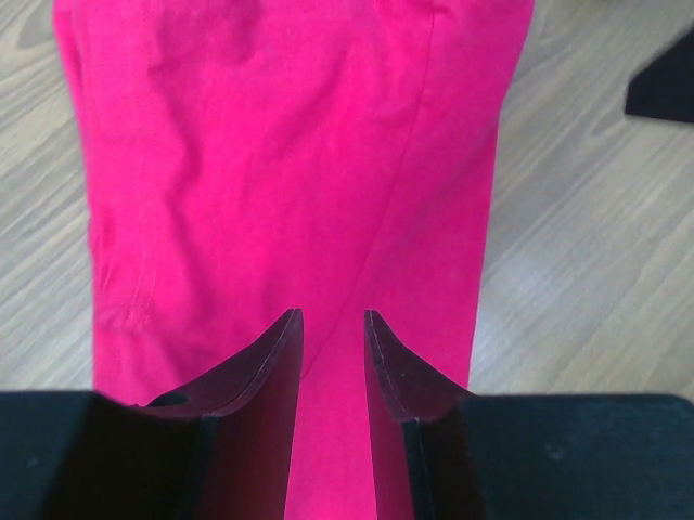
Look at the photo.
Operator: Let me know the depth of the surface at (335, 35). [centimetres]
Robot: Looks like 21.8 centimetres.
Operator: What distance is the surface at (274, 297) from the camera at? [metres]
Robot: Estimated at 0.215 metres.
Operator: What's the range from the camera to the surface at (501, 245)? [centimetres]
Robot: It's 24.4 centimetres away.
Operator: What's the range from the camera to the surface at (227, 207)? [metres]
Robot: Its depth is about 0.209 metres.
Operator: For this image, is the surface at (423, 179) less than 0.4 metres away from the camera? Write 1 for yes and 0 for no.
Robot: 1
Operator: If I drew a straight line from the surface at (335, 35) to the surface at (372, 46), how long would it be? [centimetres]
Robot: Roughly 2.0 centimetres in a straight line.
